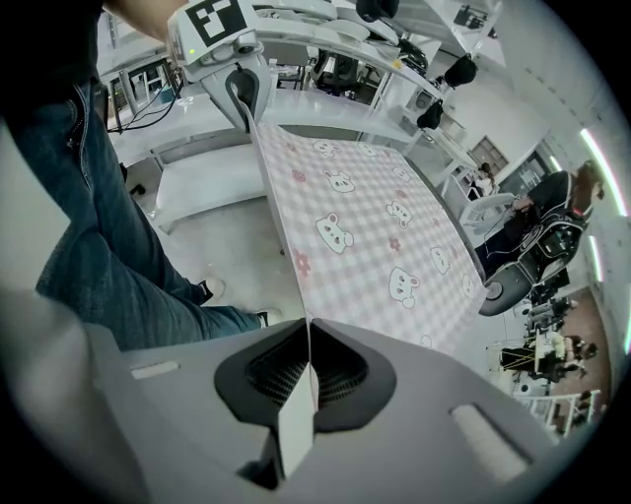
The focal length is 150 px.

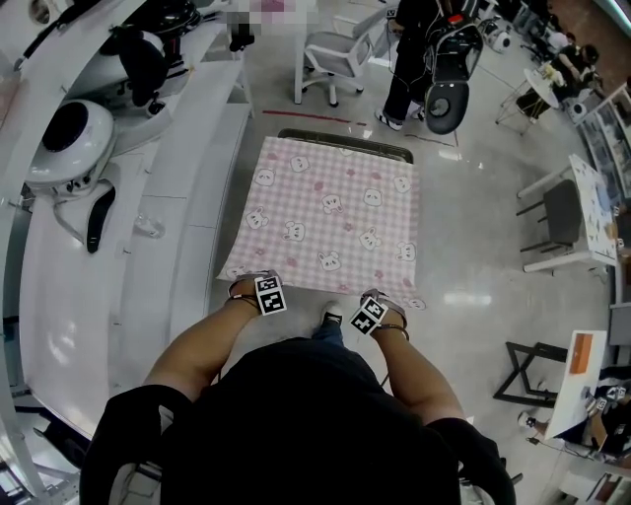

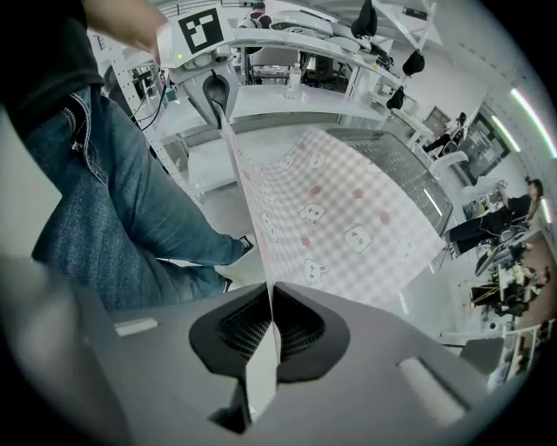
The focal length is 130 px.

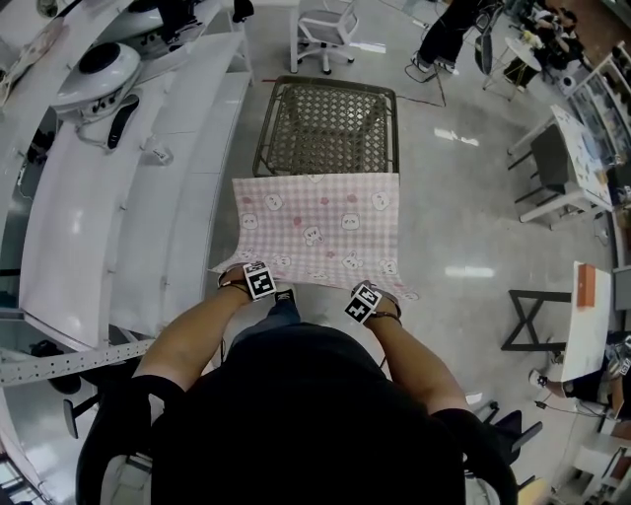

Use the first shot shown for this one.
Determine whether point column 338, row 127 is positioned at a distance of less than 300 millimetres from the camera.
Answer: no
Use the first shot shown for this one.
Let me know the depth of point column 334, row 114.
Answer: 676 millimetres
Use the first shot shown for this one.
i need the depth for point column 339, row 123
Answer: 641 millimetres
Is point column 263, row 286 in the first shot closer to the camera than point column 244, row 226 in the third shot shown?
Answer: yes
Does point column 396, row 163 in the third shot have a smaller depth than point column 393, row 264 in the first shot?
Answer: no
